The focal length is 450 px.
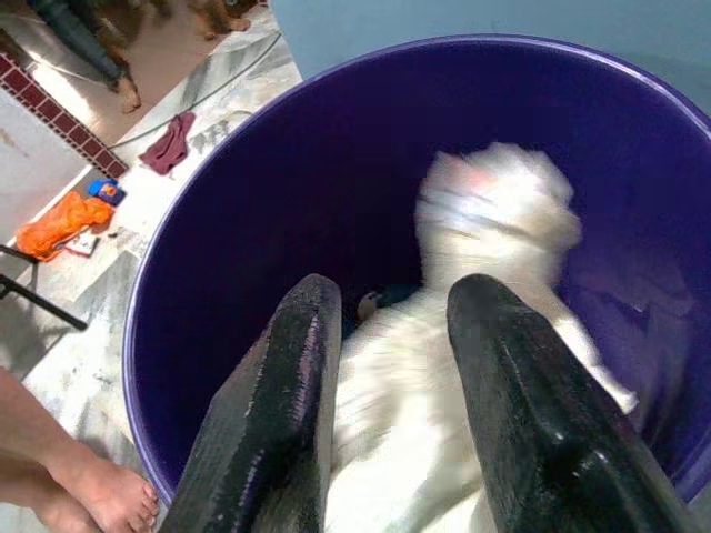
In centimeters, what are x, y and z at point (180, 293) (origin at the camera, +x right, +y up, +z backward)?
(-10.4, -1.9, -26.9)

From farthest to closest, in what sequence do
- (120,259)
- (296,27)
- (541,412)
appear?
(120,259), (296,27), (541,412)

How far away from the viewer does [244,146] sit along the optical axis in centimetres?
29.1

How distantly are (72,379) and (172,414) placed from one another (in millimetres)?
1042

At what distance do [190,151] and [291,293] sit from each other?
4.697 ft

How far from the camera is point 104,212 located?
4.428 ft

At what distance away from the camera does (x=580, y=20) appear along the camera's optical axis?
0.27m

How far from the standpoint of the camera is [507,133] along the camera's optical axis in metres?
0.27

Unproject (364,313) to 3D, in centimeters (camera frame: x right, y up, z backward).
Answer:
(1.0, -4.5, -39.5)

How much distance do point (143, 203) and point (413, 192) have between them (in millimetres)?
1211

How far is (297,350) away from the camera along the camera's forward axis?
6.8cm

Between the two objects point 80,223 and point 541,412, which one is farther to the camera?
point 80,223

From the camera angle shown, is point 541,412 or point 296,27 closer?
point 541,412

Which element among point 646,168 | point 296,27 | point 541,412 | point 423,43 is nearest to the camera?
point 541,412

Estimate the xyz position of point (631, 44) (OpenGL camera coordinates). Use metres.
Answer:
(0.163, 0.128, -0.262)

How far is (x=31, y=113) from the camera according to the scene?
49.32 inches

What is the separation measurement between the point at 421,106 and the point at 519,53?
0.221 ft

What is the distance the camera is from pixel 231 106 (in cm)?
143.4

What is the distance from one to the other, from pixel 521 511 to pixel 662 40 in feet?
0.95

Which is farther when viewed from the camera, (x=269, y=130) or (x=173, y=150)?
(x=173, y=150)

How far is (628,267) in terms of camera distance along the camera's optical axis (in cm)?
24.9

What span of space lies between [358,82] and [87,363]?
108.5cm

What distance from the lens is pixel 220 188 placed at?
29.0 centimetres
